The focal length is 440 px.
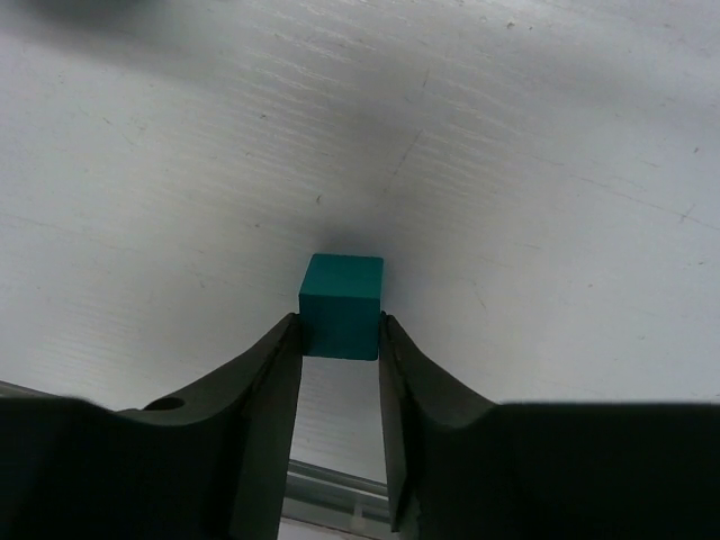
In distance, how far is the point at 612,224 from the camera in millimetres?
137

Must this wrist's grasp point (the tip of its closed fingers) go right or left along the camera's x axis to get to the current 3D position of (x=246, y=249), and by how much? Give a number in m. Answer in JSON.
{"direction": "left", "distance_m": 0.033}

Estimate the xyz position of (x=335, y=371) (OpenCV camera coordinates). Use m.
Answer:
(-0.010, 0.039, 0.179)

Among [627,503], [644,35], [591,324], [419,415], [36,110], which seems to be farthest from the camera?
[591,324]

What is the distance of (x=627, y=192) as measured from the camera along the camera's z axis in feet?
0.431

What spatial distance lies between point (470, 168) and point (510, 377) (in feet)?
0.285

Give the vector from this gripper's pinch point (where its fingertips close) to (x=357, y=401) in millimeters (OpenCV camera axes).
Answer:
(5, 36, 38)

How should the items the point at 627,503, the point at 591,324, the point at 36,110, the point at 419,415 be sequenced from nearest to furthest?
the point at 627,503 → the point at 419,415 → the point at 36,110 → the point at 591,324

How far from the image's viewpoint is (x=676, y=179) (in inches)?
5.05

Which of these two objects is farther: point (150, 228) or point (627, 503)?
point (150, 228)

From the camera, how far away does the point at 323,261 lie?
0.148m

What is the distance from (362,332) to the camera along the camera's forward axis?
0.141 meters

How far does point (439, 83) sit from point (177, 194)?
0.294 feet

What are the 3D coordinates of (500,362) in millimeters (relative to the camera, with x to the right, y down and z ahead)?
(54, 33, 170)

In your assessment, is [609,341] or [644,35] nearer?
[644,35]

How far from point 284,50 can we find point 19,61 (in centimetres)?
7.9

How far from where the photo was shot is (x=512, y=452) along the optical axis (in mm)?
33

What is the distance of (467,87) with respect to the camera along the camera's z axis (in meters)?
0.121

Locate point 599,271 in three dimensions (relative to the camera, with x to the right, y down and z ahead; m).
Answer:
(0.080, -0.002, 0.146)

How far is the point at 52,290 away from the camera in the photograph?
17.1 cm

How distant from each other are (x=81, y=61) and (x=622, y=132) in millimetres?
156

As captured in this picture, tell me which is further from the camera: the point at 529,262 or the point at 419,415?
the point at 529,262

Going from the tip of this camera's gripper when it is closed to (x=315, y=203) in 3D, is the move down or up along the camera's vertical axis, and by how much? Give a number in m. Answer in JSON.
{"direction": "up", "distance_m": 0.040}

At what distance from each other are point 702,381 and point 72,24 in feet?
0.792

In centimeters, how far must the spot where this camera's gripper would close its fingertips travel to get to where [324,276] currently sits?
1.9

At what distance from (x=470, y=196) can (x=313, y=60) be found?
61 mm

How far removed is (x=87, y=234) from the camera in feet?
0.513
